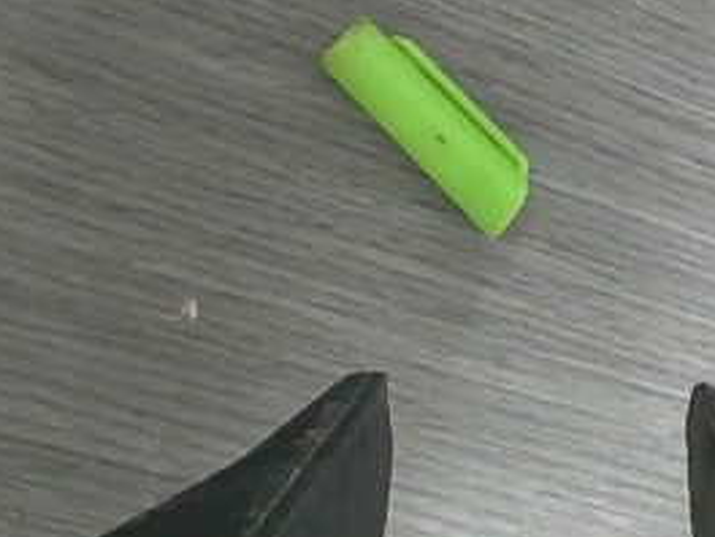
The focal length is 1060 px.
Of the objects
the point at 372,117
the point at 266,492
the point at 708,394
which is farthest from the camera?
the point at 372,117

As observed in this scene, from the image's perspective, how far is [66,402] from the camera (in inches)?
7.54

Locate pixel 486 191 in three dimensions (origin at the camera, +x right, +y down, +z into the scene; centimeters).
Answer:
(2.2, -1.3, 17.7)

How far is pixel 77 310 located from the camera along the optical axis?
0.189 metres

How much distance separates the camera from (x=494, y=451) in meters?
0.196

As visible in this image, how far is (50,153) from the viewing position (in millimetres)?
184

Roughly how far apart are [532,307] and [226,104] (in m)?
0.064

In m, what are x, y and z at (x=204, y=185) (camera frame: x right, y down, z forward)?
(-0.025, -0.014, 0.186)

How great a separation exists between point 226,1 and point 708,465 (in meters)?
0.109

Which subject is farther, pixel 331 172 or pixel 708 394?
pixel 331 172

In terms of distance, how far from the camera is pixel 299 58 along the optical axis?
182mm

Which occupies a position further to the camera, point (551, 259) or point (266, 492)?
point (551, 259)

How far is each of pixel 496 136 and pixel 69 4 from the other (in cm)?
7.2

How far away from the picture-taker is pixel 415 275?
19.0cm

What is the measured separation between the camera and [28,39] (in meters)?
0.181

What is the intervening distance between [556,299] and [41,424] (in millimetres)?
92

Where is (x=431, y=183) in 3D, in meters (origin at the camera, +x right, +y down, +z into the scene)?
(0.013, -0.015, 0.187)

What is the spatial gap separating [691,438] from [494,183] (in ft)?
0.193

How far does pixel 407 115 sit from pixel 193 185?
0.038 meters

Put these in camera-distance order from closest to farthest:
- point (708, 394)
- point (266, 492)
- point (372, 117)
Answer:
point (266, 492)
point (708, 394)
point (372, 117)

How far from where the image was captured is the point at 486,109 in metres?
0.185

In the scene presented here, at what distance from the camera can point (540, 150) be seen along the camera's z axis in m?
0.186
